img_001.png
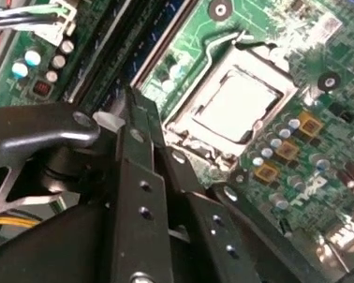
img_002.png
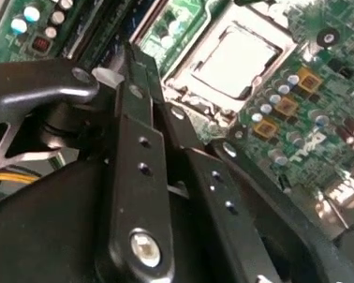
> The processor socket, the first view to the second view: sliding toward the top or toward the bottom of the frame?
toward the top
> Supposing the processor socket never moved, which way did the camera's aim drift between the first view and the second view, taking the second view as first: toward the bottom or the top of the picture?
the top
